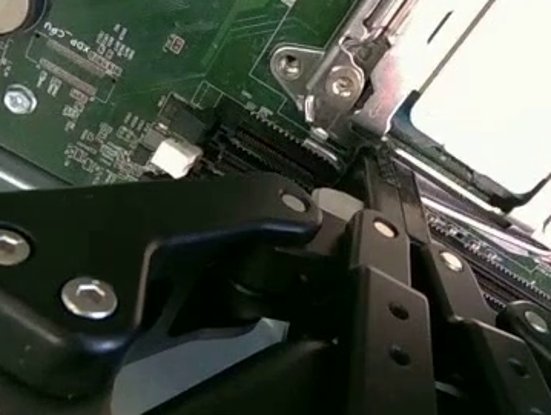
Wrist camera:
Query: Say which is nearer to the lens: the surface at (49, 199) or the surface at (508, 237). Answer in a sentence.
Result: The surface at (49, 199) is closer to the camera.
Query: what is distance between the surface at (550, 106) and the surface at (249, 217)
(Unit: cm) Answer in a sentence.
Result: I'd say 8.0 centimeters.
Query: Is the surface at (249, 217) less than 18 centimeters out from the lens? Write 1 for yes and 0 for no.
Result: 1
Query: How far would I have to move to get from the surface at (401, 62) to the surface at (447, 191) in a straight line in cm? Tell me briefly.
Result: Around 3.8 centimeters, point to point.
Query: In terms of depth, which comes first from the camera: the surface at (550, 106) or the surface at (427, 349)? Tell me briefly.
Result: Looks like the surface at (427, 349).
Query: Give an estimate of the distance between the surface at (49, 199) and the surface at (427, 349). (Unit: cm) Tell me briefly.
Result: Estimated: 5.9 centimeters.
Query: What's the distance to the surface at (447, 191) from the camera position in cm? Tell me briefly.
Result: Close to 15.6 centimeters.
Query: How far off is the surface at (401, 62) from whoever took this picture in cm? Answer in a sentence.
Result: That's 13.8 centimeters.
